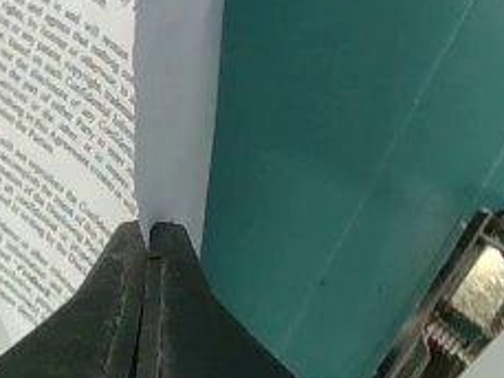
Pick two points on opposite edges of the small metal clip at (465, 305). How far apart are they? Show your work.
Actual size ≈ 1.6 cm
Edge pixels: (437, 280), (496, 332)
Size in the image = sqrt((496 - 437)^2 + (332 - 280)^2) = 79 px
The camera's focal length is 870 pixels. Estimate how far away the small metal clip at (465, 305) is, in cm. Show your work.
Distance = focal length * actual size / size in the image = 870 * 1.6 / 79 = 17.6 cm
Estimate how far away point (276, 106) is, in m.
0.202
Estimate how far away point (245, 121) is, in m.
0.208
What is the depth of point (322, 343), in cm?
20.8
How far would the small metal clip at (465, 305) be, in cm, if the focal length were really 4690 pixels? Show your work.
Distance = focal length * actual size / size in the image = 4690 * 1.6 / 79 = 95.0 cm
